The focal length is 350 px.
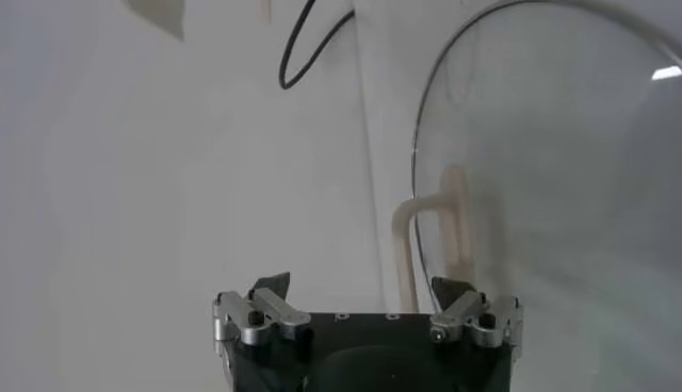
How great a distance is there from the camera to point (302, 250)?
0.544m

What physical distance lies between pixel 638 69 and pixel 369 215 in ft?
1.414

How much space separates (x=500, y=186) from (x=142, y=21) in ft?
1.506

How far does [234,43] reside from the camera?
1.498ft

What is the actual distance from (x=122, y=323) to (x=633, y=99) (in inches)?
24.78

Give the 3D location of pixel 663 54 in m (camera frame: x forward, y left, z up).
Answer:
(0.122, -0.112, 0.050)

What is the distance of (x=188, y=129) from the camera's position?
47.2 centimetres

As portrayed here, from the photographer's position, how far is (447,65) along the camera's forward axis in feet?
0.843

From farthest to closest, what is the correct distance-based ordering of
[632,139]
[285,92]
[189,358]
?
[189,358] > [285,92] > [632,139]

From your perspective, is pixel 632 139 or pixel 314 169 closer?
pixel 632 139

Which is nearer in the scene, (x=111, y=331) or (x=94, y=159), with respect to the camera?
(x=94, y=159)

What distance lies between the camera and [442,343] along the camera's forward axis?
14.6 cm

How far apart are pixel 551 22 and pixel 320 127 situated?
0.366 meters

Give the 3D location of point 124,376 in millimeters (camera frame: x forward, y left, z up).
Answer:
(540, 341, -277)

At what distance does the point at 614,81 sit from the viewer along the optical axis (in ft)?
0.454

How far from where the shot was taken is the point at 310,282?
0.560m

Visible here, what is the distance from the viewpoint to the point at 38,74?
42.4cm
